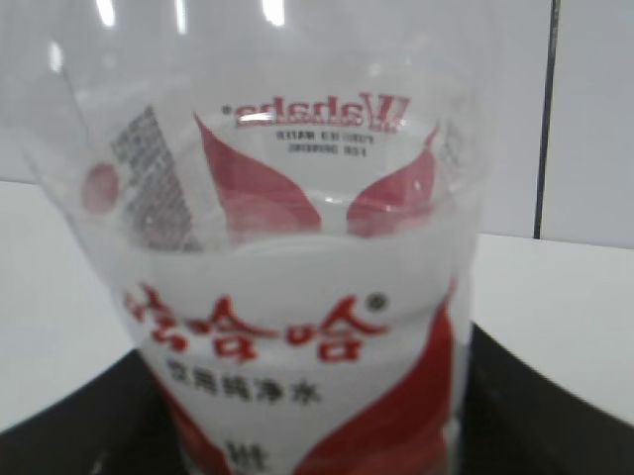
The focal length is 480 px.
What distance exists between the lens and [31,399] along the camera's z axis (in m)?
0.224

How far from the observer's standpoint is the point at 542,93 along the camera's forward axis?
27.2 centimetres

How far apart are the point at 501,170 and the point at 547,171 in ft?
0.084

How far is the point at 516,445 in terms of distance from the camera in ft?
0.203

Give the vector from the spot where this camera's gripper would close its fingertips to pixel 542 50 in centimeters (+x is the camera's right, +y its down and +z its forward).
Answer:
(12.0, -11.6, 14.0)

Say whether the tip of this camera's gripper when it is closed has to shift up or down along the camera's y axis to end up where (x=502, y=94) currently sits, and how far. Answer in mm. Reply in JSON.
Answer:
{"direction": "up", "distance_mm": 98}

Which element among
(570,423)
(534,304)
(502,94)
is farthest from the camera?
(502,94)

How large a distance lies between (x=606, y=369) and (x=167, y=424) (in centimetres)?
18.6

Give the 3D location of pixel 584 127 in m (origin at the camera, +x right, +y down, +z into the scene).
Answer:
(0.148, -0.052, 0.273)

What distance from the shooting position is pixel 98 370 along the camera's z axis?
236 millimetres

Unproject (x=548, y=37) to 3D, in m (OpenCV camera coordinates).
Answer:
(0.120, -0.096, 0.257)

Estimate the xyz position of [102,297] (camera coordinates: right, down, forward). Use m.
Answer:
(-0.129, 0.046, 0.292)

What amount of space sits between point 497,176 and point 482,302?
0.097 meters

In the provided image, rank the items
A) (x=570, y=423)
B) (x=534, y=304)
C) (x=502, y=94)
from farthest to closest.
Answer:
(x=502, y=94)
(x=534, y=304)
(x=570, y=423)

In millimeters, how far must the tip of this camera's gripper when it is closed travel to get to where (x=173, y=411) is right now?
44

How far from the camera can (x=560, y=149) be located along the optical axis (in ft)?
0.934

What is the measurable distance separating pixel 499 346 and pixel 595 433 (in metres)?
0.027

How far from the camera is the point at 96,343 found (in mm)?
254

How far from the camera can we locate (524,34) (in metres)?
0.260

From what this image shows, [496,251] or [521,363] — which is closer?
[521,363]

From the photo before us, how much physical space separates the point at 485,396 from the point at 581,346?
166 mm

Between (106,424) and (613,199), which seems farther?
(613,199)

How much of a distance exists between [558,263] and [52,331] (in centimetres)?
27.9

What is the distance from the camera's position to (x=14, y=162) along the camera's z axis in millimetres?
518

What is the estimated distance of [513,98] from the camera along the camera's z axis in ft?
0.918

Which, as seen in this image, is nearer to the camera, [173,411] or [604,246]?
[173,411]

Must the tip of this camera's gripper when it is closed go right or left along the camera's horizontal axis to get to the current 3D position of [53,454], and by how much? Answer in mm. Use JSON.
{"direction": "left", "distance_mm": 31}
